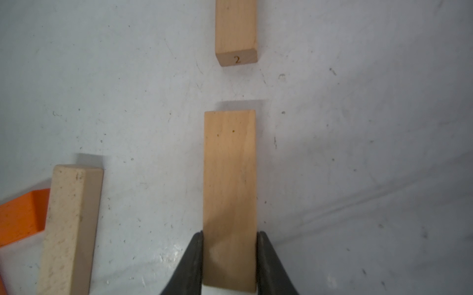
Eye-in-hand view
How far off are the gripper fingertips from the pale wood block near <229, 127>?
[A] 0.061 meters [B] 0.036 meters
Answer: A
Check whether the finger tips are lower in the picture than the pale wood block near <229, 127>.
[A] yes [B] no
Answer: A
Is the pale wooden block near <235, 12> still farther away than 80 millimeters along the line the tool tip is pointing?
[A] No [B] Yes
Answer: A
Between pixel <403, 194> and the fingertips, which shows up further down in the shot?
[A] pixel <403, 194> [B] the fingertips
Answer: B
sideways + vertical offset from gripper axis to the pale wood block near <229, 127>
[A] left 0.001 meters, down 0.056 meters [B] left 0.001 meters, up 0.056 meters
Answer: B
